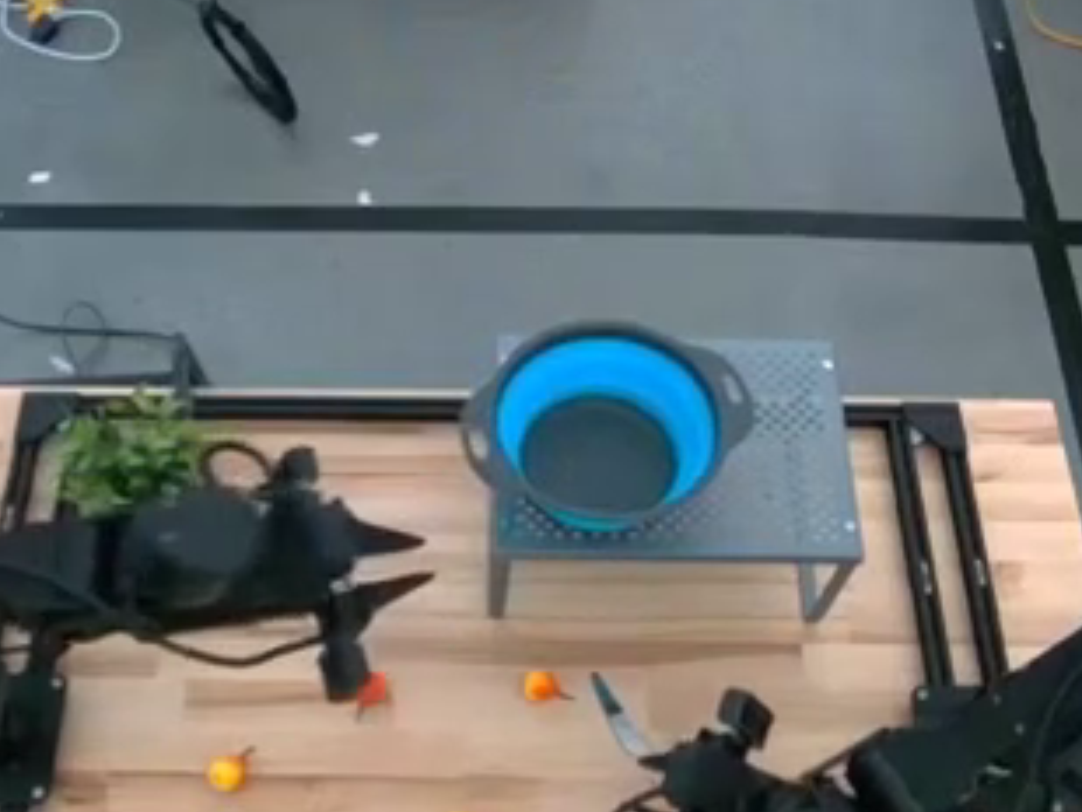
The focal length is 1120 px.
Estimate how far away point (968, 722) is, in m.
0.73
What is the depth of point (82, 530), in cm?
72.6
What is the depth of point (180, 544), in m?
0.67
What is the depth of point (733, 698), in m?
0.89
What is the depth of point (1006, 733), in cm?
71.4
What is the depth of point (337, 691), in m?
0.76
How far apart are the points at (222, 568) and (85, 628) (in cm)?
11.1
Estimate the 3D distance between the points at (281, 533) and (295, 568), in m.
0.03
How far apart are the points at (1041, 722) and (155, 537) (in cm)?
56.0
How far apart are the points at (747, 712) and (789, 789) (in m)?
0.08
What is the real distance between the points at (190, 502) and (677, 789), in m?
0.41
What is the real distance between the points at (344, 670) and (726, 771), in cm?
29.9
